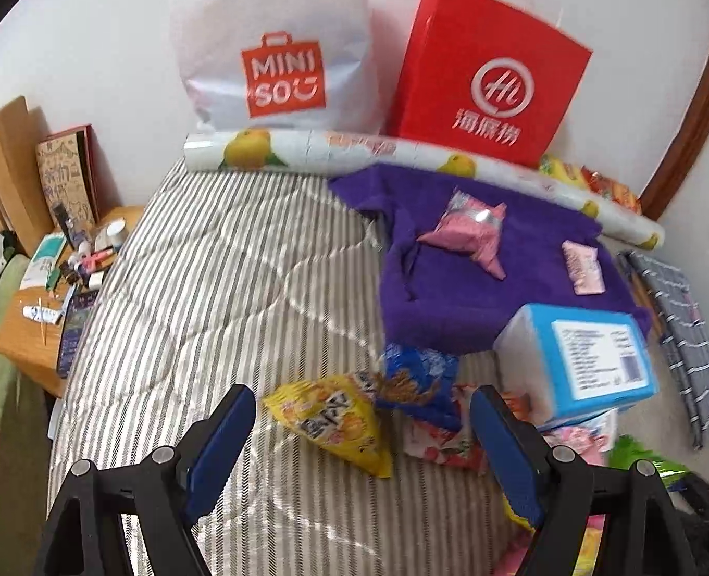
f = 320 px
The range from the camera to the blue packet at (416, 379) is 19.0 cm.
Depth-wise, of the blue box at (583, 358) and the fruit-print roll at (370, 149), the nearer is the blue box.
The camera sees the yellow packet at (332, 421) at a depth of 16.3 cm.
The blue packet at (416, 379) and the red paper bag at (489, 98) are 36.2 cm apart.
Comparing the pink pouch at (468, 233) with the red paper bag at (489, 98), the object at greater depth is the red paper bag.
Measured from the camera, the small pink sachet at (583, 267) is 32.9 cm away.
